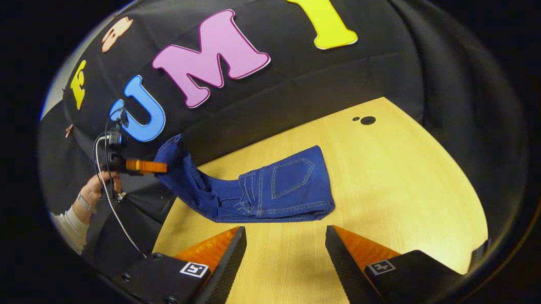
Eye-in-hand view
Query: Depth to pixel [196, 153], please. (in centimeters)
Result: 74.0 cm
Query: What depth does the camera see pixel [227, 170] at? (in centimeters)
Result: 70.4 cm
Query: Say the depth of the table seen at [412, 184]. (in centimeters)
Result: 26.0 cm
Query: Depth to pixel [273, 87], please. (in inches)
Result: 21.0 in
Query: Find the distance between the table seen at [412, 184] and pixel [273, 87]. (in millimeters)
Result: 534 mm
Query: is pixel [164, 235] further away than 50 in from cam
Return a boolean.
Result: false
